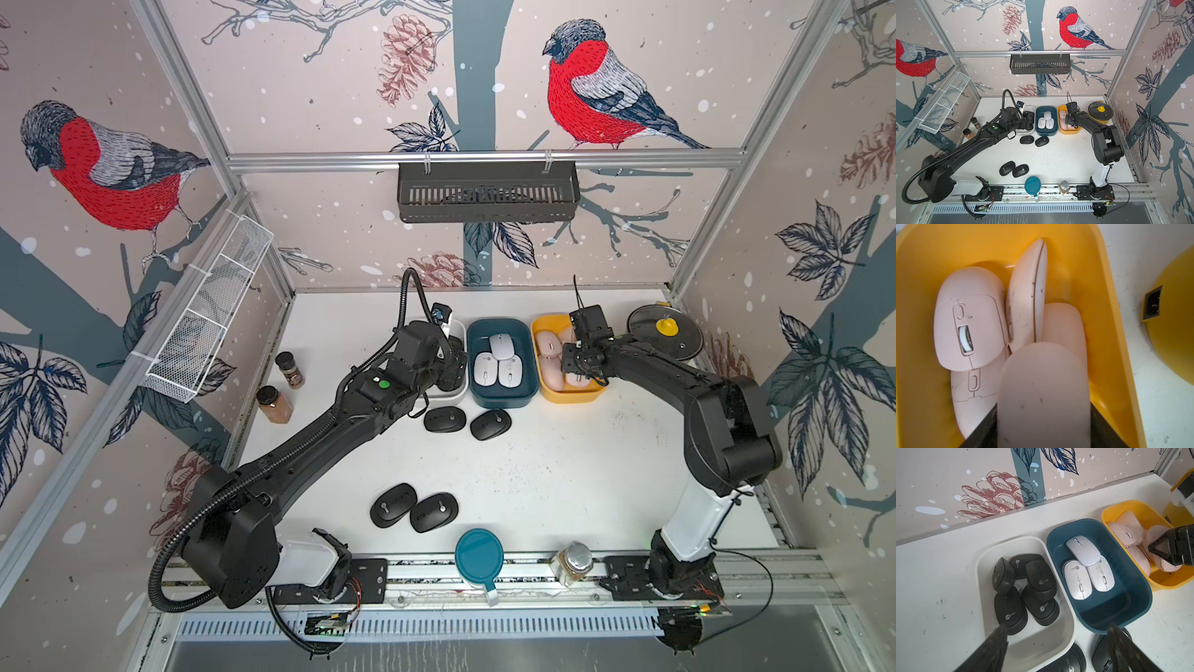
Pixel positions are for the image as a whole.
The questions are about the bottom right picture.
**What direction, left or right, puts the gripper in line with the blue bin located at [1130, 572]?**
Right.

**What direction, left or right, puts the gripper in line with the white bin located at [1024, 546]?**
Left.

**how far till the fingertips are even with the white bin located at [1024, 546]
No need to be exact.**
24 centimetres.

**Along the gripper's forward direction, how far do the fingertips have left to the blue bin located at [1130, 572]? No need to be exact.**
18 centimetres.

